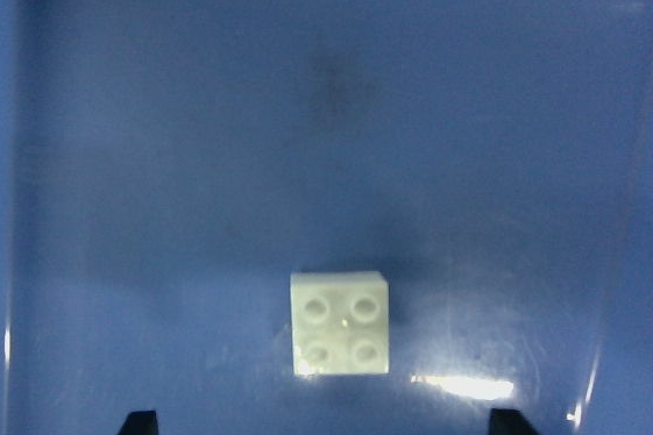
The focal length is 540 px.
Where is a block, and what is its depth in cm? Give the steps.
Location: (339, 308)
Edges: (292, 324), (388, 322)
Size in pixels = sqrt((388 - 292)^2 + (324 - 322)^2) = 96 px
Actual size ≈ 3.6 cm
Distance = focal length * actual size / size in pixels = 540 * 3.6 / 96 = 20.2 cm
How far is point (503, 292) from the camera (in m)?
0.224
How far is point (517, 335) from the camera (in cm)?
22.7
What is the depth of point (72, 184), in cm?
21.8
